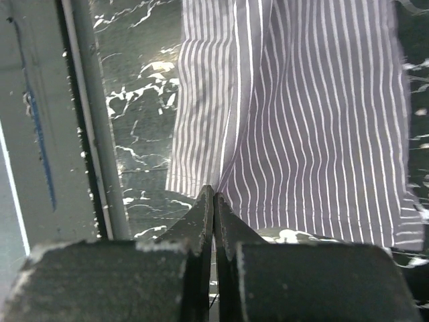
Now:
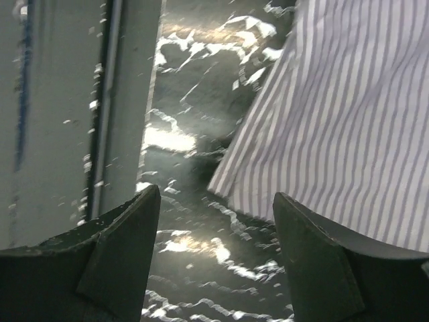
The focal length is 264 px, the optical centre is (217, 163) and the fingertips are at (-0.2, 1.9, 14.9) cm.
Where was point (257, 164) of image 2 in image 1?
[187, 161]
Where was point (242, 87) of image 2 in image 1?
[165, 111]
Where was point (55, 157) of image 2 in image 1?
[72, 195]
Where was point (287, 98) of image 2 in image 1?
[189, 107]
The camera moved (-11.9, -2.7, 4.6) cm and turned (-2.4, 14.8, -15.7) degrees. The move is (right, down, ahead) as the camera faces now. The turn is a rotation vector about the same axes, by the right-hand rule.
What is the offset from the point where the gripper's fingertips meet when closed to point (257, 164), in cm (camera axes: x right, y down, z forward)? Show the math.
Same point in image 1: (187, 161)
Lens distortion: small
Without the rotation = (187, 161) rotated by (2.4, -14.8, 15.7) degrees = (118, 131)
Parallax in x = 118 - 257 = -139 px
Pixels from centre = 118 - 217 = -99 px
Depth = (focal length × move right - pixels from centre × move ahead) / parallax = (264 × (-11.9) - (-99) × 4.6) / (-139) = (-3141.6 - (-455.4)) / (-139) = -2686.2 / (-139) = 19.3 cm
Right of the camera = (x - centre x) × depth / focal length = (257 - 217) × 19.3 / 264 = 2.9 cm
Down from the camera = (y - centre y) × depth / focal length = (164 - 163) × 19.3 / 264 = 0.1 cm
From the fingertips = (right, down, depth) - fingertips = (2.9, 0.1, 19.3) - (-0.2, 1.9, 14.9) = (3.1, -1.8, 4.4) cm
Between the fingers? no
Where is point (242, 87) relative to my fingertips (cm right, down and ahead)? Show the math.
Same point in image 1: (165, 111)
Lens distortion: small
Without the rotation = (165, 111) rotated by (2.4, -14.8, 15.7) degrees = (108, 71)
Parallax in x = 108 - 242 = -134 px
Pixels from centre = 108 - 217 = -109 px
Depth = (focal length × move right - pixels from centre × move ahead) / parallax = (264 × (-11.9) - (-109) × 4.6) / (-134) = (-3141.6 - (-501.4)) / (-134) = -2640.2 / (-134) = 19.7 cm
Right of the camera = (x - centre x) × depth / focal length = (242 - 217) × 19.7 / 264 = 1.9 cm
Down from the camera = (y - centre y) × depth / focal length = (87 - 163) × 19.7 / 264 = -5.7 cm
From the fingertips = (right, down, depth) - fingertips = (1.9, -5.7, 19.7) - (-0.2, 1.9, 14.9) = (2.1, -7.6, 4.8) cm
Between the fingers? no
